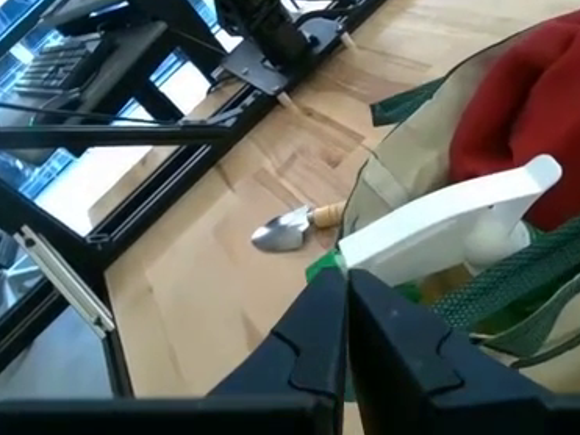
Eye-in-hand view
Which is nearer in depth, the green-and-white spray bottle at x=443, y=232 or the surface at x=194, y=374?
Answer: green-and-white spray bottle at x=443, y=232
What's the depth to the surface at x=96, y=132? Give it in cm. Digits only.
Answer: 55.3
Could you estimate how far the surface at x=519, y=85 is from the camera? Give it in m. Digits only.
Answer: 0.210
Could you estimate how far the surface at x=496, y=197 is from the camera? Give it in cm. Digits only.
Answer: 16.3
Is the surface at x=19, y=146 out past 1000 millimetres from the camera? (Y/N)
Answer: N.
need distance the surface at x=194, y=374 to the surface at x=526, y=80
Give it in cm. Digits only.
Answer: 34.3
